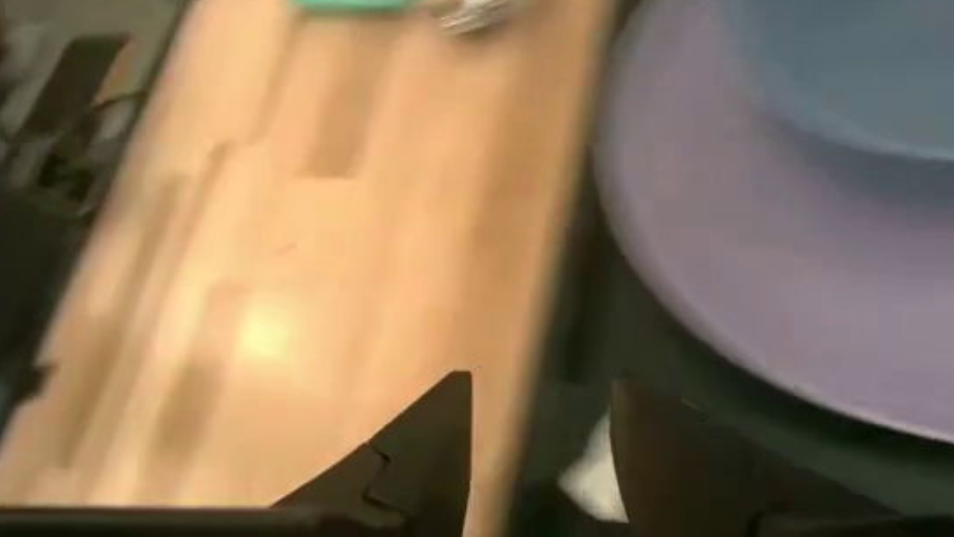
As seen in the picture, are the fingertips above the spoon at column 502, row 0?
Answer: no
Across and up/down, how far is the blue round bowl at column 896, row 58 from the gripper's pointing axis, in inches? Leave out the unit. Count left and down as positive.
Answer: -6.1, -2.5
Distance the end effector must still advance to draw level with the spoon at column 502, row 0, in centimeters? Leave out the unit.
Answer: 29.4
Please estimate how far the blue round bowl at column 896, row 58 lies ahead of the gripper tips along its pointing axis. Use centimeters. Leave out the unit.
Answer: 15.3
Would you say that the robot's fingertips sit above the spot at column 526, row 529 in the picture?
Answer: yes
